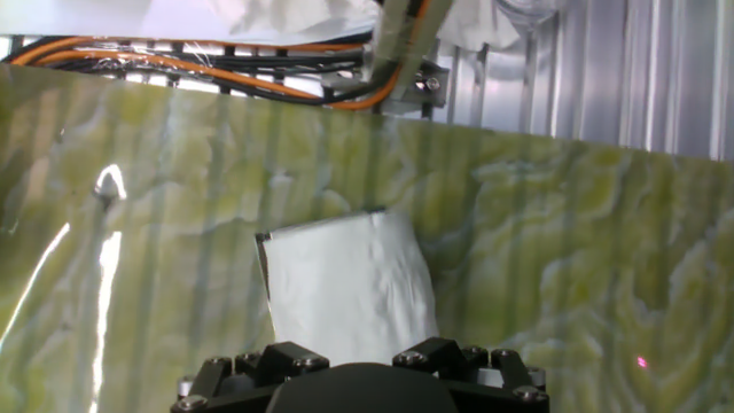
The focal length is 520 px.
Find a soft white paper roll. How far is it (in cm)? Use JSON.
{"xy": [343, 286], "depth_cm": 28.6}
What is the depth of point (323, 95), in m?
0.41
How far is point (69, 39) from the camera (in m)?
0.39
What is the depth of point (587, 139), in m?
0.42
